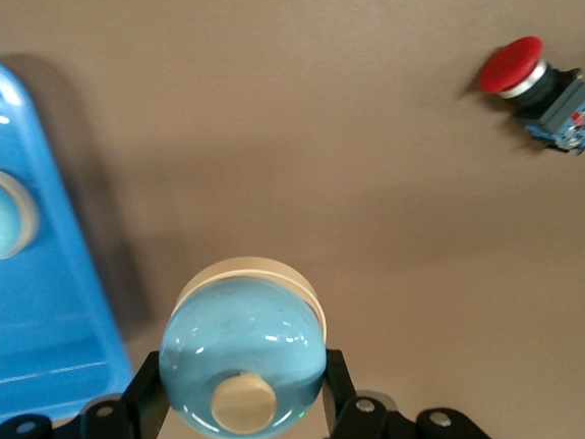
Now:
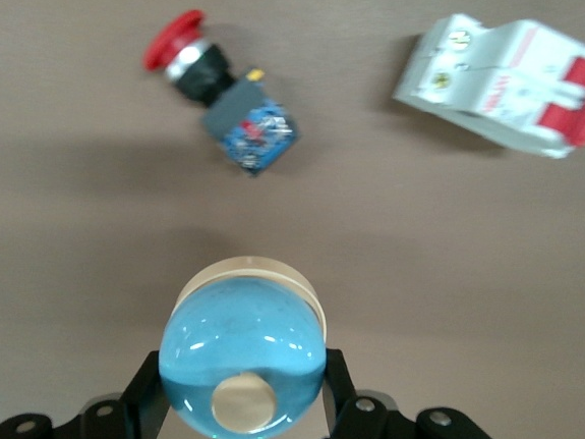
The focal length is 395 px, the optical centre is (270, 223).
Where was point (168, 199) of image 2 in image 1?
[478, 188]
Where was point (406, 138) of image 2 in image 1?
out of view
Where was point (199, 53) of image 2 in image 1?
[544, 69]
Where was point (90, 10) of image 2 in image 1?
[419, 54]
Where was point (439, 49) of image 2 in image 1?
out of view
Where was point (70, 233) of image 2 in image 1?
[399, 233]
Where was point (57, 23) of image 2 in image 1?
[394, 70]
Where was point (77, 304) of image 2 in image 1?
[402, 289]
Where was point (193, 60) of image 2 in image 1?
[540, 76]
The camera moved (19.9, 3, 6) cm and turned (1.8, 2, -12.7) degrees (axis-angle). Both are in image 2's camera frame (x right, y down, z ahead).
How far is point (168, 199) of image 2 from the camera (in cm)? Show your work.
In image 1: (478, 188)
Lens distortion: small
Without the rotation = (478, 188) rotated by (-1.8, -2, 12.7) degrees = (462, 245)
Disparity in x = 462 − 168 = 294 px
Pixels from centre = 462 − 270 = 192 px
Depth = (focal length × move right − pixels from centre × move ahead) ÷ disparity = (395 × 19.9 − 192 × 6) ÷ 294 = (7860.5 − 1152) ÷ 294 = 6708.5 ÷ 294 = 22.8 cm
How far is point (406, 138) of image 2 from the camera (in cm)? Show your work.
In image 1: out of view, so can't triangulate
Depth ≈ 21.5 cm
